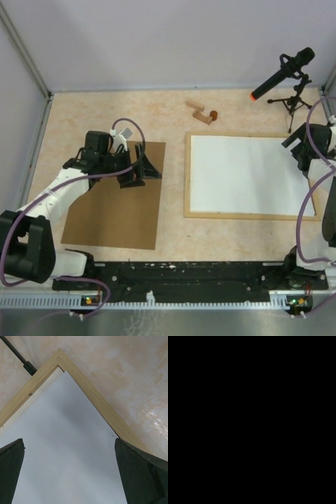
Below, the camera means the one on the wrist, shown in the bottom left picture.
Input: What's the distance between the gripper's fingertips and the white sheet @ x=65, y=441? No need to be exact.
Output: 6cm
